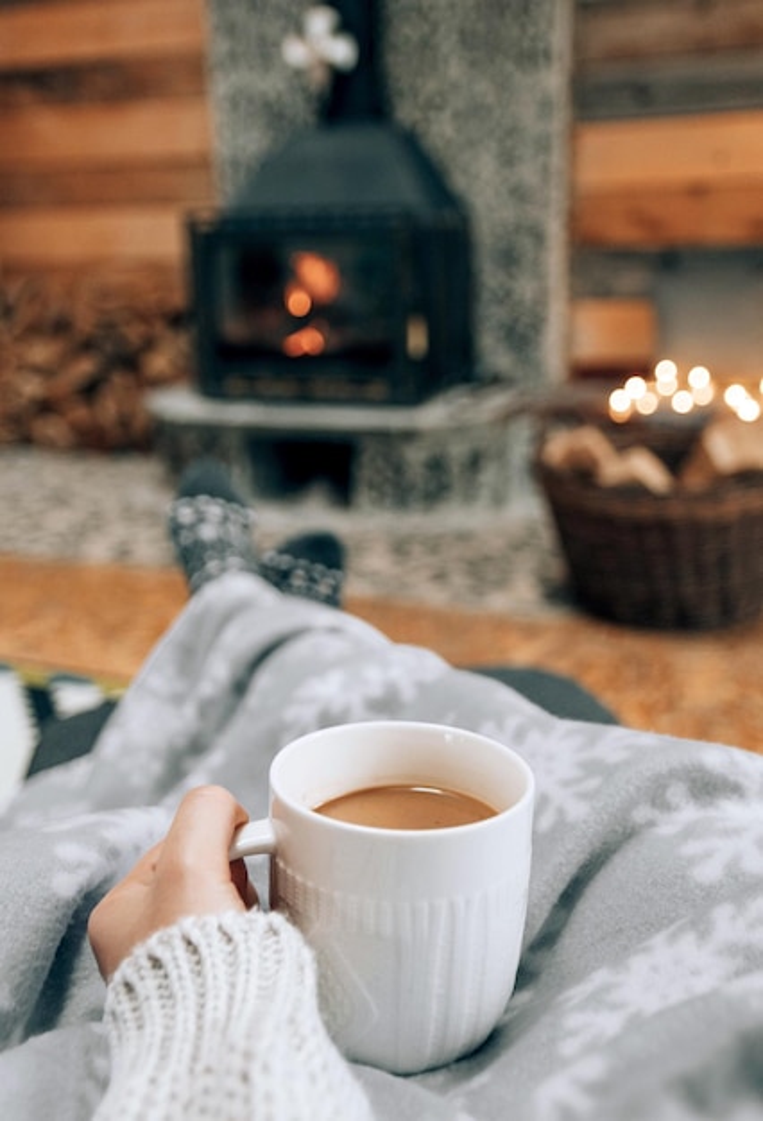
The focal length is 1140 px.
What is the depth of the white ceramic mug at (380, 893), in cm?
45.1
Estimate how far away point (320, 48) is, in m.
2.828
